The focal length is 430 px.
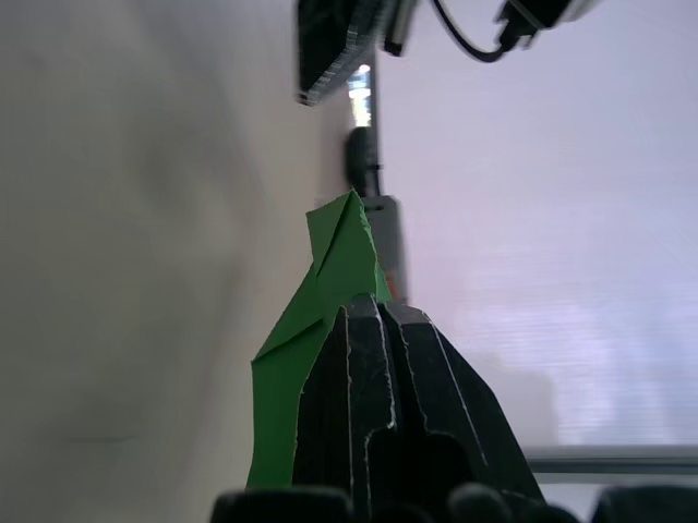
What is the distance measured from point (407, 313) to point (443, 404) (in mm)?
23

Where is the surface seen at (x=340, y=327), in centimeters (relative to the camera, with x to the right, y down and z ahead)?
(-0.2, 1.2, 7.6)

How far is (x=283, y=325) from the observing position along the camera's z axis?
14.7 centimetres

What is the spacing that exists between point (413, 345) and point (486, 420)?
0.02 m

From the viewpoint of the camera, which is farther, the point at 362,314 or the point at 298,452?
the point at 362,314

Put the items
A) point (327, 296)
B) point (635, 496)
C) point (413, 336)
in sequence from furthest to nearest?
point (327, 296), point (413, 336), point (635, 496)

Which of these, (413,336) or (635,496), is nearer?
(635,496)

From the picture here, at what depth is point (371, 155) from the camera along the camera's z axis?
0.57 meters

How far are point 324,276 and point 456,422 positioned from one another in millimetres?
83

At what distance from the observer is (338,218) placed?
0.481 ft

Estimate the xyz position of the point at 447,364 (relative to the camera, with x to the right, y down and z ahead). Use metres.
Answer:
(0.016, 0.017, 0.069)

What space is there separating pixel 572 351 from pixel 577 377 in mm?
44

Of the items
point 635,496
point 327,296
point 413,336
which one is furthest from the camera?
point 327,296

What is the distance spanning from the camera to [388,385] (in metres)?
0.06

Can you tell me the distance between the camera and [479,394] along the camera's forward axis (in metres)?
0.07

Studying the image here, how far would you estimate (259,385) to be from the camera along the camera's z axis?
0.14 meters

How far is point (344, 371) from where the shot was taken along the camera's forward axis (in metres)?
0.07

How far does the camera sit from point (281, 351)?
0.14 m

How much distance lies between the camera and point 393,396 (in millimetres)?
62

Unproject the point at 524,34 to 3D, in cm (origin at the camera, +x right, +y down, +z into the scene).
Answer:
(7.9, -10.2, 19.4)

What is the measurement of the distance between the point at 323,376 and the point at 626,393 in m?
0.81

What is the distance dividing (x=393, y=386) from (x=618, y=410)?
0.81 m
